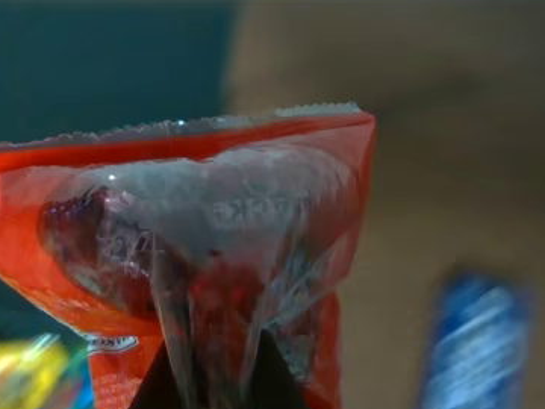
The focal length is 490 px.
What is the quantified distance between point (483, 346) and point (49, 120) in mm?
308

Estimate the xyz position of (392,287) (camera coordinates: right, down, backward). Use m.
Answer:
(0.070, 0.049, -0.303)

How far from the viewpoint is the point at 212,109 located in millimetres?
329

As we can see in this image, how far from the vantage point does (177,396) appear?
69 millimetres

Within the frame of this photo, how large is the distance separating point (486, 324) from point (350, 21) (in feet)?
0.688

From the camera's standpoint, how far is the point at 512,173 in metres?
0.317

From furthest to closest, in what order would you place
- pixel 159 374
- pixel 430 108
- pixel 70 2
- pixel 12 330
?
pixel 70 2, pixel 430 108, pixel 12 330, pixel 159 374

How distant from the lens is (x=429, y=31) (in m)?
0.339

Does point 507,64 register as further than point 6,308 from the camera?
Yes

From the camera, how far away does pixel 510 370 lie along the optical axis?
0.288 meters

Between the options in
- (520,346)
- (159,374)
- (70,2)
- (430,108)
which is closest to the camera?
(159,374)

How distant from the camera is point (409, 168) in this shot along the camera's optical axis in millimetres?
318

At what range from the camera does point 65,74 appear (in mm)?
336

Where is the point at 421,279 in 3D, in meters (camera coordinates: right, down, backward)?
(0.086, 0.044, -0.303)

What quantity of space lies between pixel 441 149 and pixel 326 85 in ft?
0.272

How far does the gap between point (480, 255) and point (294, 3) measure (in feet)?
0.674

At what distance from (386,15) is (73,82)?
0.732ft

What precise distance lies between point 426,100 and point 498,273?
114 mm

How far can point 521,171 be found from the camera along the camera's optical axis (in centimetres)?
31.7

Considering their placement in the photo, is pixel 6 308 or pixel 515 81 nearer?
pixel 6 308

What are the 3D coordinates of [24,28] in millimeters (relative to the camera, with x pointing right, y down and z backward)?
(-187, -134, -347)

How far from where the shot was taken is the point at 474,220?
1.019ft

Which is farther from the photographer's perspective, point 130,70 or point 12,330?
point 130,70
